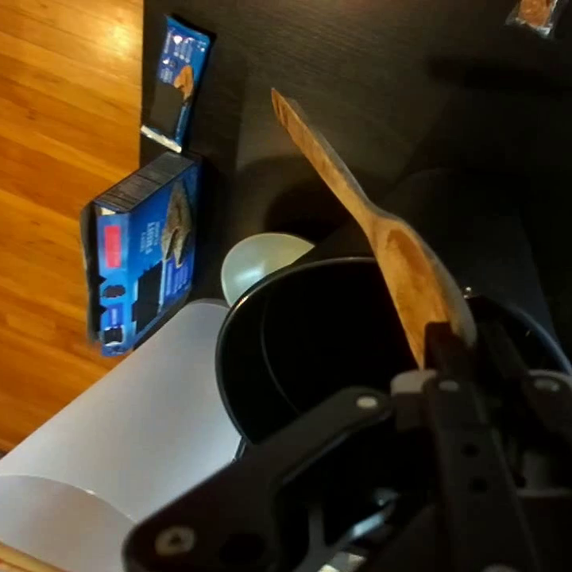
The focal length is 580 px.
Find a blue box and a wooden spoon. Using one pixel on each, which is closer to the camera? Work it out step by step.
Blue box: at (145, 209), depth ≈ 59.4 cm
Wooden spoon: at (424, 291), depth ≈ 17.5 cm
Compare the depths: 17.5 < 59.4
Closer to the camera: wooden spoon
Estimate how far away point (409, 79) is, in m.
0.563
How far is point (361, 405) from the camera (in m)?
0.118
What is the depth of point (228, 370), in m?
0.471
